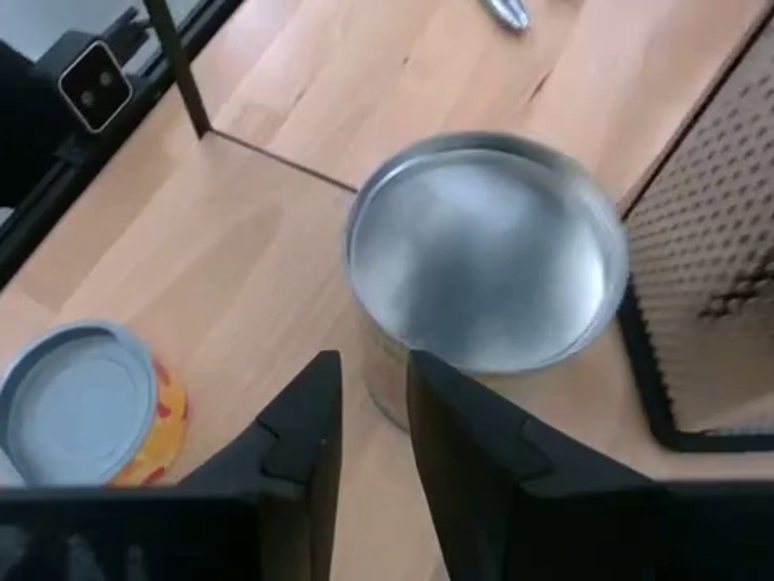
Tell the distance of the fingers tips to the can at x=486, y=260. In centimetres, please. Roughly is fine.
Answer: 4 centimetres
